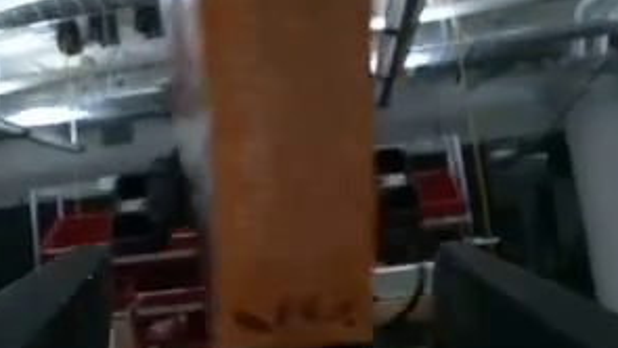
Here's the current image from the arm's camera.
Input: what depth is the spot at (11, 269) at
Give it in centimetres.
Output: 442.9 centimetres or so.
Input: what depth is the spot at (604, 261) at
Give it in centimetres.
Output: 546.2 centimetres or so.
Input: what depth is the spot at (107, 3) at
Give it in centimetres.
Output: 401.9 centimetres or so.
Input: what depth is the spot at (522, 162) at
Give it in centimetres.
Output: 542.1 centimetres or so.
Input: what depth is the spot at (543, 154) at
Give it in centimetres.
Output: 545.6 centimetres or so.
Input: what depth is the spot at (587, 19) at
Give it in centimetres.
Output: 510.5 centimetres or so.
